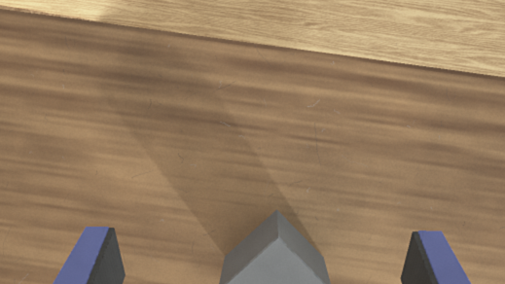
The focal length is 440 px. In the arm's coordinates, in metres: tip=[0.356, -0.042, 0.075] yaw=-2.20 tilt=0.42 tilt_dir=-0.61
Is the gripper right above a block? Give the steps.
Block: at (274, 276)
Spot straight below the gripper: (265, 160)
Gap right in the picture ~ 0.005 m
Gap up in the picture ~ -0.044 m
Picture right, in the arm's axes = (cos(yaw), sin(yaw)) = (cos(-2.20), sin(-2.20)) = (-0.589, -0.808)
Picture up, in the arm's axes = (-sin(yaw), cos(yaw)) = (0.808, -0.589)
Move = gap right * picture right + gap up * picture up = 0.005 * (-0.589, -0.808) + (-0.044) * (0.808, -0.589) = (-0.038, 0.022) m
New position = tip + move = (0.356, -0.042) + (-0.038, 0.022) = (0.318, -0.020) m
Length of the move = sqrt((-0.038)**2 + 0.022**2) = 0.044 m
Lined up (within 0.02 m)? 0.044 >= 0.02, so no
